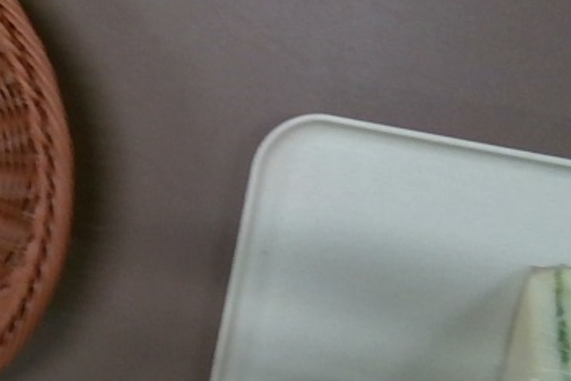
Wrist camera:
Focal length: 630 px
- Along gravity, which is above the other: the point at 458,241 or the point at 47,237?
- The point at 47,237.
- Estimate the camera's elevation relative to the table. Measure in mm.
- 348 millimeters.
